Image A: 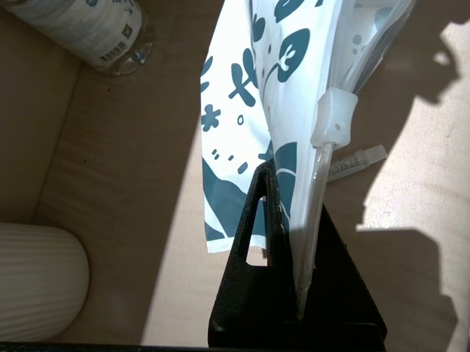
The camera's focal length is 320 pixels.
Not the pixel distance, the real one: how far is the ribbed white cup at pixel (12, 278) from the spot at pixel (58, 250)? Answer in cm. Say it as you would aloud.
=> Four centimetres.
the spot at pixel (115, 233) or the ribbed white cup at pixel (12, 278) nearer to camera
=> The ribbed white cup at pixel (12, 278).
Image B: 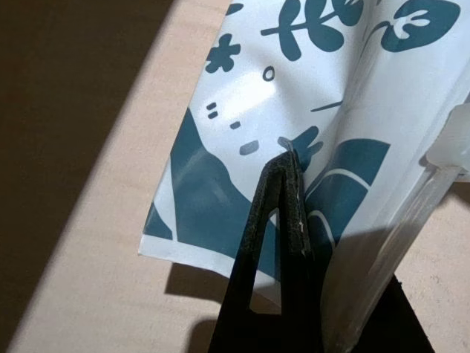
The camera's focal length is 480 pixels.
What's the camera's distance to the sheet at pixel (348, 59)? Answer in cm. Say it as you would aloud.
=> Twelve centimetres.
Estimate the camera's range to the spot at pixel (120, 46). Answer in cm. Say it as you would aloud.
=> Twenty-three centimetres.
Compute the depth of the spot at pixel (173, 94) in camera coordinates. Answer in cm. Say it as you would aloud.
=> Twenty-three centimetres.
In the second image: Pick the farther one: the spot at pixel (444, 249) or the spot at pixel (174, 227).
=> The spot at pixel (444, 249).
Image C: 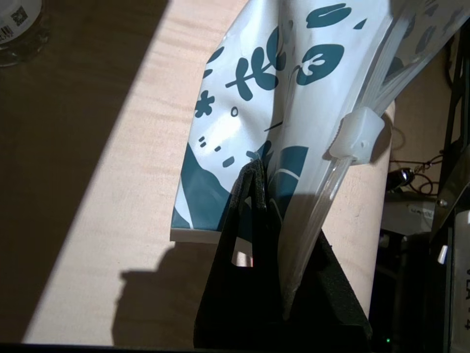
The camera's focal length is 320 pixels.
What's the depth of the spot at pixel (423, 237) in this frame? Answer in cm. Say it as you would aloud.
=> Forty-four centimetres.
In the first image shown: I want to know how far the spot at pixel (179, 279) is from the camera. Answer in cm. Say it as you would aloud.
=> Twenty-four centimetres.
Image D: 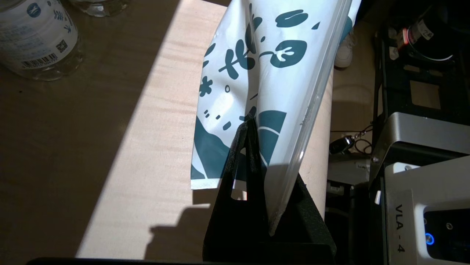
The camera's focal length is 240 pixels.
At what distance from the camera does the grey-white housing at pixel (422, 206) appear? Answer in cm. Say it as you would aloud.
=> Thirty centimetres.
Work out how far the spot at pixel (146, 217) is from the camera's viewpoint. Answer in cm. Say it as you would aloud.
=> Twenty centimetres.
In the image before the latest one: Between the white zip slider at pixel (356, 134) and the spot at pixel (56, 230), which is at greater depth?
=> The spot at pixel (56, 230).
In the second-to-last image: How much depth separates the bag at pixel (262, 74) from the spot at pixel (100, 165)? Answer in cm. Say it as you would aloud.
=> Eight centimetres.
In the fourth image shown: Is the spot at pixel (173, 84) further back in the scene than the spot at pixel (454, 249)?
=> No.
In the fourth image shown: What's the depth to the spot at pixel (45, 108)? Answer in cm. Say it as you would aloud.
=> Twenty-two centimetres.
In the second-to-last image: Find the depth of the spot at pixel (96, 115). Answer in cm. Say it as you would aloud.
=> Twenty-two centimetres.
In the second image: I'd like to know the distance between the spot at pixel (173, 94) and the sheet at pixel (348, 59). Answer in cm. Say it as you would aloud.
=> Twelve centimetres.
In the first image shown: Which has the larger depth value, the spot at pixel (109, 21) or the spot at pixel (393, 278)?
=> The spot at pixel (109, 21).
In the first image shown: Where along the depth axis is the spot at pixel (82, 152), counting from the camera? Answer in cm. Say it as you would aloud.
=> Thirty-one centimetres.
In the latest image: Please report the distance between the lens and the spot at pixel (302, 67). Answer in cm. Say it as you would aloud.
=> Eight centimetres.
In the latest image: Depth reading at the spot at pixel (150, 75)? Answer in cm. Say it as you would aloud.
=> Twenty-five centimetres.
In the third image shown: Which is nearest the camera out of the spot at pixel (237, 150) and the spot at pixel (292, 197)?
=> The spot at pixel (292, 197).
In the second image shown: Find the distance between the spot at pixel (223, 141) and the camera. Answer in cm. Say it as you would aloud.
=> Thirteen centimetres.
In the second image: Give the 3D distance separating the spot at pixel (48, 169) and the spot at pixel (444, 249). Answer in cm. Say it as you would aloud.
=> Seventeen centimetres.
